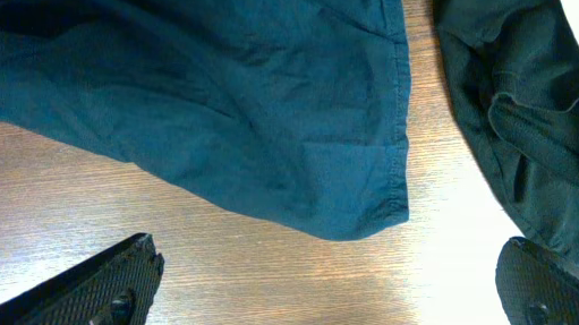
Q: How much farther forward along the approach axis is the navy garment near 188,40 than the fingertips? In centimetres, please. Answer in a sentence.
A: Projected onto the approach axis, the distance from the fingertips to the navy garment near 188,40 comes to 21.6 centimeters.
Q: Please say if the navy garment near 188,40 is on the left or right of the tool. Answer in a sentence.
A: Compared with the jaws, the navy garment near 188,40 is off to the left.
Q: Tell me the up/down offset of the navy garment near 188,40 relative to the end effector's line of sight in the wrist image. In centimetres, please. Answer in a sentence.
A: In the wrist view, the vertical jog that puts the tool tip in line with the navy garment near 188,40 is 0.9 centimeters up.
